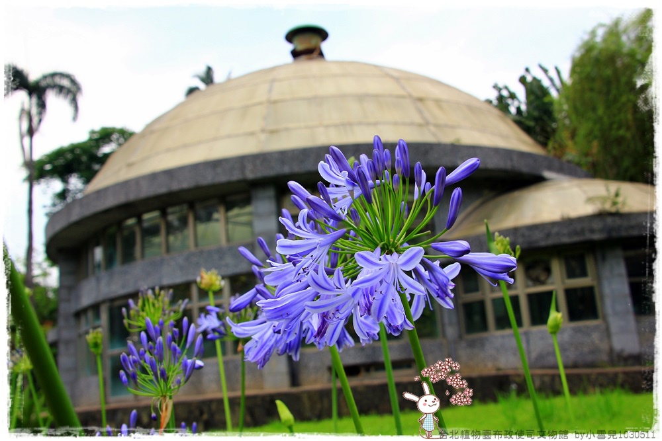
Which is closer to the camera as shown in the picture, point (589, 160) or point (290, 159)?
point (290, 159)

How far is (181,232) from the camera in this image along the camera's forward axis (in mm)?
15016

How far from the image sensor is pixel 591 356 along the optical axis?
12352 millimetres

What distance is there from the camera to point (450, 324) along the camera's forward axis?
1376cm

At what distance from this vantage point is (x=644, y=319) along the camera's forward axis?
12516 mm

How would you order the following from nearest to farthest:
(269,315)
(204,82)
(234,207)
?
1. (269,315)
2. (234,207)
3. (204,82)

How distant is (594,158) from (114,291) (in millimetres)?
12676

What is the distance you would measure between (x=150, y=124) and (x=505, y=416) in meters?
17.1

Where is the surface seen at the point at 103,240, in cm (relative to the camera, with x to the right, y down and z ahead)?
(-616, 56, 1670)

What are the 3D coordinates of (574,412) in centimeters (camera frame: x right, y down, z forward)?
(234, 185, 591)

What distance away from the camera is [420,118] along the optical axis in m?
16.4

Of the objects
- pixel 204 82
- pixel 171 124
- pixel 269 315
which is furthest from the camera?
pixel 204 82

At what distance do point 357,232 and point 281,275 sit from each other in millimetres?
210

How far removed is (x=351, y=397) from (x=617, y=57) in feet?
44.6

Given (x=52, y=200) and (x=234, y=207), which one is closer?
(x=234, y=207)

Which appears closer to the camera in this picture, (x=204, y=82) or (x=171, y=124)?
(x=171, y=124)

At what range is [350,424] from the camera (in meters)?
5.75

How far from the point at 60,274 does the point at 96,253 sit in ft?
7.34

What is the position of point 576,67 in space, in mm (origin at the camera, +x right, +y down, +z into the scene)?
(5634, -3528, 14156)

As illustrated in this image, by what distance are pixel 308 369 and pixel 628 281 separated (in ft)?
22.5

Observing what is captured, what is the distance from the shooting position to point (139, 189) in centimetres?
1434

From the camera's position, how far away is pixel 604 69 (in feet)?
44.0

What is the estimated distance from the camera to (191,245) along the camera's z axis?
579 inches
